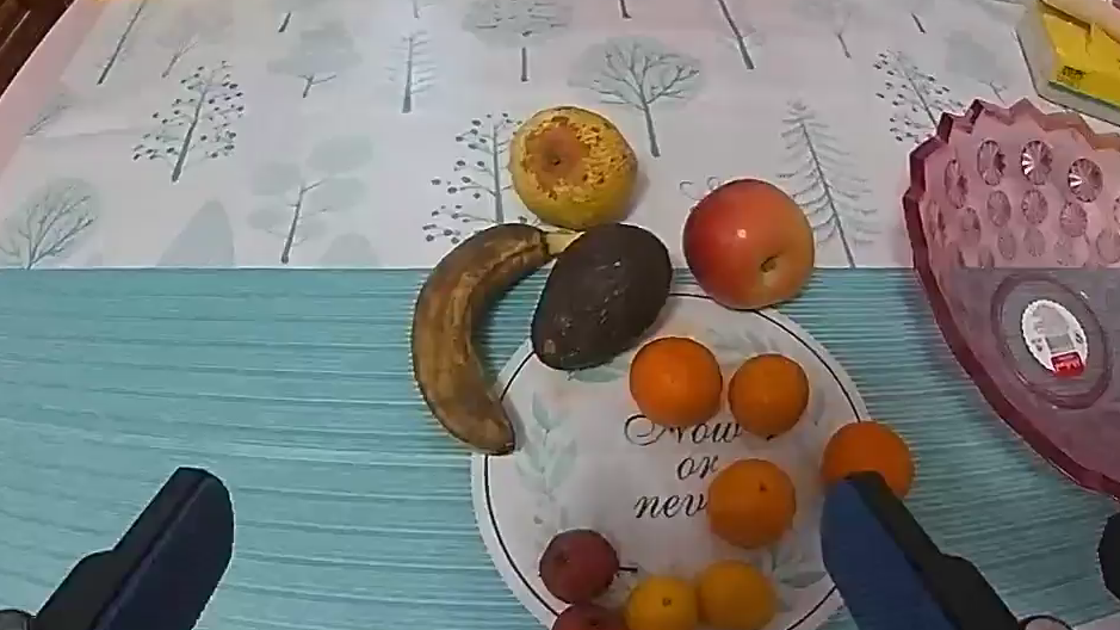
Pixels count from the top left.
Seen from the camera, does reaching the blemished yellow fruit seen at (571, 167) from its left put the hand between the apple seen at (744, 236) and the blemished yellow fruit seen at (571, 167)? Return JSON.
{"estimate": "no"}
If a hand at the photo's centre reaches for the apple seen at (744, 236), does it go left or right? Return JSON.
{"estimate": "right"}
